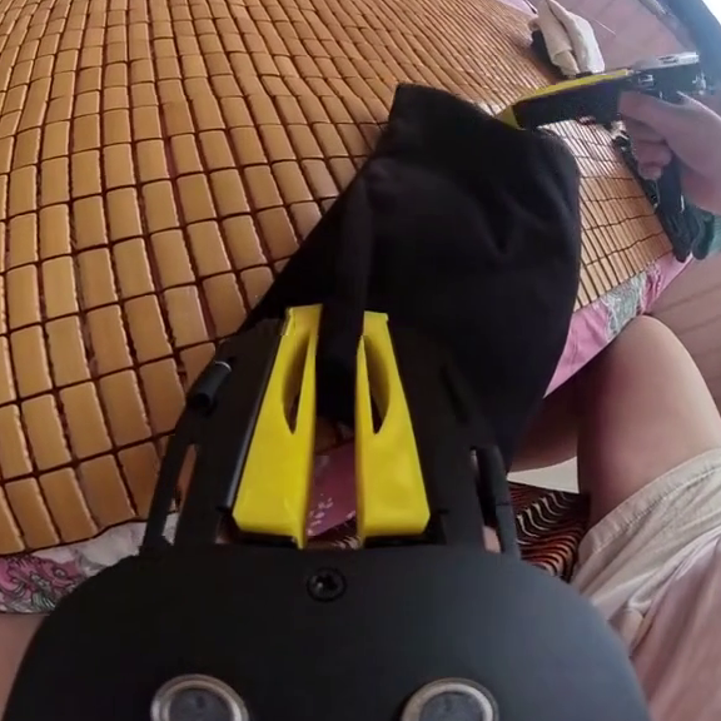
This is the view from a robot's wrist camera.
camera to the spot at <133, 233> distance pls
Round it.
0.17m

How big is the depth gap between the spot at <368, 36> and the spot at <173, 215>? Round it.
0.13m

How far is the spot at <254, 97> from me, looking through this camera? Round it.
0.23m

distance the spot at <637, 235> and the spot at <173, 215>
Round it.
0.63m

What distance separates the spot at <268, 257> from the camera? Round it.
0.21m

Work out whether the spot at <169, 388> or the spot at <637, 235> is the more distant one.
the spot at <637, 235>

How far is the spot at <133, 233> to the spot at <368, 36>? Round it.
0.39m

